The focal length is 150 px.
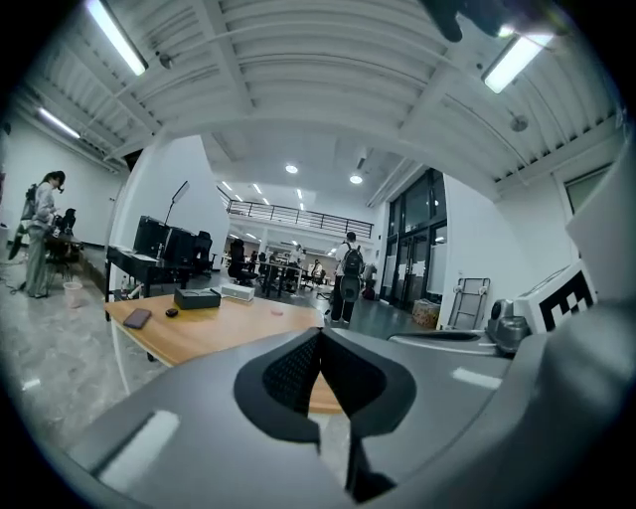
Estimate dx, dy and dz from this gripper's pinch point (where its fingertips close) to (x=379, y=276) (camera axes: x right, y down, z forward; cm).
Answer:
(251.2, 81.6, 576.9)

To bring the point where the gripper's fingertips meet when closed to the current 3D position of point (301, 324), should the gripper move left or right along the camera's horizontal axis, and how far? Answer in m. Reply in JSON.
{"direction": "left", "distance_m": 0.104}

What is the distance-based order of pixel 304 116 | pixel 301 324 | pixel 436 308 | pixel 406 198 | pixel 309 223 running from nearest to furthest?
pixel 301 324 → pixel 304 116 → pixel 436 308 → pixel 406 198 → pixel 309 223

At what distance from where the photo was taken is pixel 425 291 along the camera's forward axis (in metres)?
3.447

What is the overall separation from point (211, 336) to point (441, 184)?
17.881ft

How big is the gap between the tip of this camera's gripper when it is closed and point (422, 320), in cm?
369.6

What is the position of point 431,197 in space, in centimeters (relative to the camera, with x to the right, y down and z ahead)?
(337.5, -173.1, 365.9)

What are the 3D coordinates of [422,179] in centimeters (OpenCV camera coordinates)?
(357.8, -260.2, 418.4)

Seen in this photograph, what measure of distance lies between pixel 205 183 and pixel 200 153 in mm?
797

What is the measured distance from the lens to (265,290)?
361.2 cm

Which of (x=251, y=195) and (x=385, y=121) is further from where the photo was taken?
(x=251, y=195)

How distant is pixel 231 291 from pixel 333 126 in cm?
189.3

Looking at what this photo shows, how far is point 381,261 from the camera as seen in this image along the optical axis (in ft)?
19.464

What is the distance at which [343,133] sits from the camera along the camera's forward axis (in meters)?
1.404

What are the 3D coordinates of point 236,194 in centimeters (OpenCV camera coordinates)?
(-424.2, -319.9, 694.9)

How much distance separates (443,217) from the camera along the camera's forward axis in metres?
3.076

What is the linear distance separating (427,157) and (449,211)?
1.991 meters

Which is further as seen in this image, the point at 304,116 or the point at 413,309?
the point at 413,309

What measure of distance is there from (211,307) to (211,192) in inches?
169.39

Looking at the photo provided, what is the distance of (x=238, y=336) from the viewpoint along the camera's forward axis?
54.9 centimetres

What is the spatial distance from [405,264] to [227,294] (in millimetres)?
5084

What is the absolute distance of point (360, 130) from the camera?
1313 mm

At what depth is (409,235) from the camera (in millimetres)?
4595

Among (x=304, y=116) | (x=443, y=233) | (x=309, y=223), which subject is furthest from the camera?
(x=309, y=223)

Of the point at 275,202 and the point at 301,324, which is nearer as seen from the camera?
the point at 301,324

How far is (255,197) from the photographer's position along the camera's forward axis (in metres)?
6.990

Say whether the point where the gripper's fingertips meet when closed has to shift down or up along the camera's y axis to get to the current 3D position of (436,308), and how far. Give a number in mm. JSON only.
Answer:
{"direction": "down", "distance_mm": 1055}
